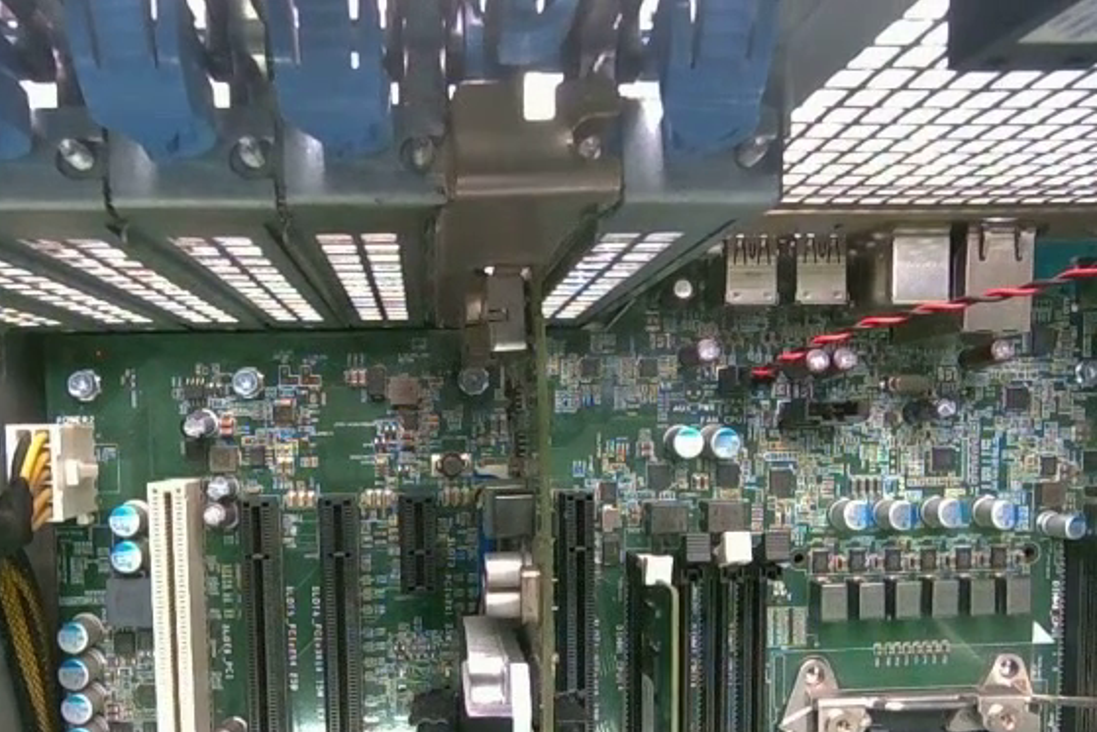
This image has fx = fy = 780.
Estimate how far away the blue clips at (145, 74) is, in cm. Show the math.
Real size: about 1.3 cm
Edges: (82, 86), (203, 64)
Size in pixels = sqrt((203 - 82)^2 + (86 - 64)^2) = 123 px
Depth = focal length * real size / size in pixels = 780 * 1.3 / 123 = 8.2 cm
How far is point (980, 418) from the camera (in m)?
0.211
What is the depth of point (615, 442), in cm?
20.6
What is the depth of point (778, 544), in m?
0.192
